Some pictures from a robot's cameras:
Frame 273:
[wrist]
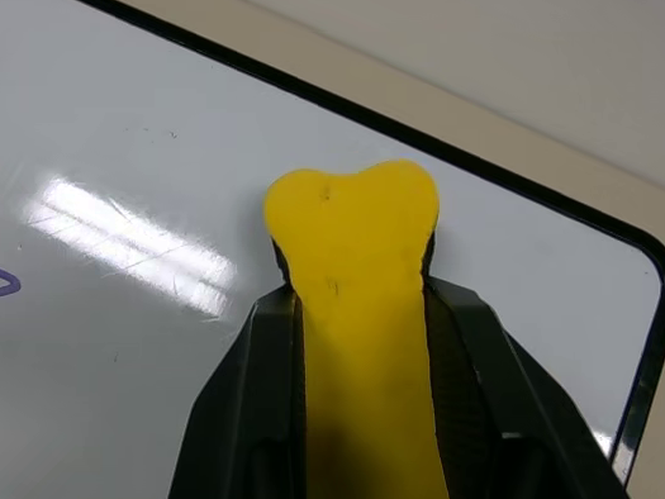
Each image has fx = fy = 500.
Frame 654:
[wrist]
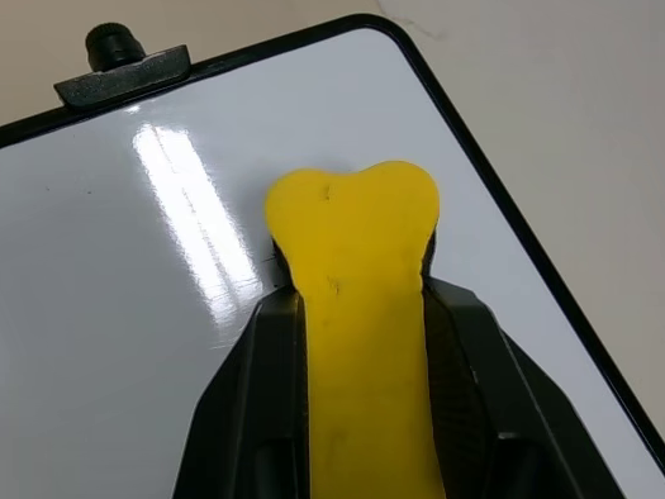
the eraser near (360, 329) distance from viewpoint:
9.4cm
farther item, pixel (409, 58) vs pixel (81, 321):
pixel (409, 58)
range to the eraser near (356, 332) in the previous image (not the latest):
9.5cm
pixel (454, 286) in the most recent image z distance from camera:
9.5cm
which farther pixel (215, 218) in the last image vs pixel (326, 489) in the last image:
pixel (215, 218) in the last image
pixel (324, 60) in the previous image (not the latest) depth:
13.5cm
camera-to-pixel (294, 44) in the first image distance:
13.6cm
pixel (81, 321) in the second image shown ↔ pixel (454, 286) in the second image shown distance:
7.4cm
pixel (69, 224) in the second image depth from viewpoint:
10.2cm
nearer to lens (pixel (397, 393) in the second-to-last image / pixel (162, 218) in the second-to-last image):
pixel (397, 393) in the second-to-last image
